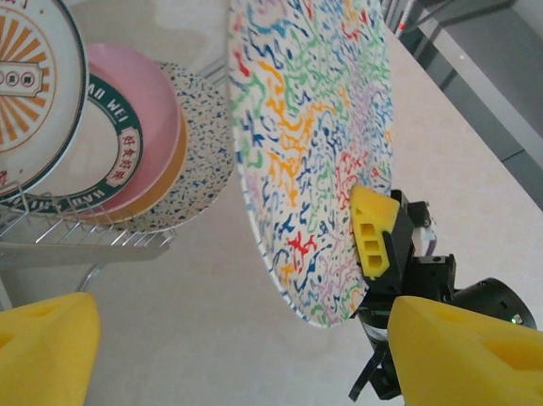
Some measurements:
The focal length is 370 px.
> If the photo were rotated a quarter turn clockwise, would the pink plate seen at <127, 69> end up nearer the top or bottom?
Top
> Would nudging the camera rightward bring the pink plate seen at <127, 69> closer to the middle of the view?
No
